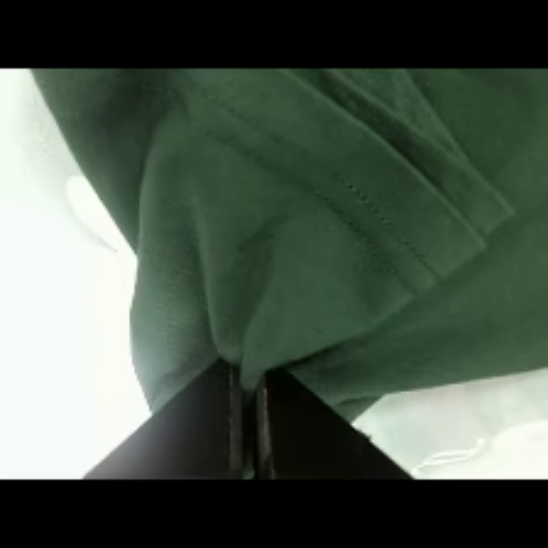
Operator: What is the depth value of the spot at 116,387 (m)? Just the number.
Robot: 0.216
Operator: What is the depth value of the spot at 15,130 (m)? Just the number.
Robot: 0.163
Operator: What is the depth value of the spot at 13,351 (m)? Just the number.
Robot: 0.203
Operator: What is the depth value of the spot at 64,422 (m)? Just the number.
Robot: 0.222
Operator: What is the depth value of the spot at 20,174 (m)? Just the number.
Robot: 0.170
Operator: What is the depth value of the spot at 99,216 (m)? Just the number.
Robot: 0.179
